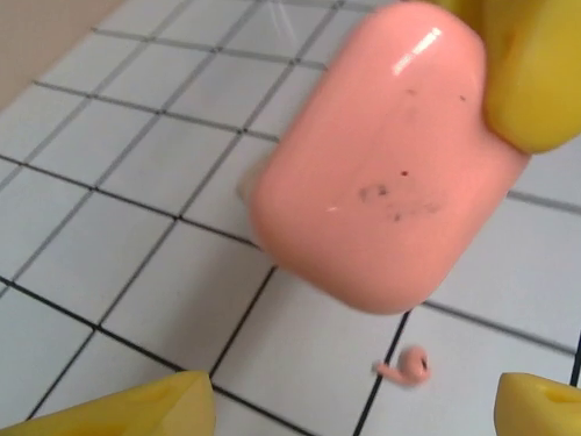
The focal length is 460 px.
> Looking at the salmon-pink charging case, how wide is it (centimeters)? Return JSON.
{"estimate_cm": 4.2}
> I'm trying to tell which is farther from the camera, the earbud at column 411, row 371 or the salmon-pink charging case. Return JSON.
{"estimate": "earbud"}
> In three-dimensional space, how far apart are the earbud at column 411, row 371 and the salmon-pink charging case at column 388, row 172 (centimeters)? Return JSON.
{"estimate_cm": 20.1}
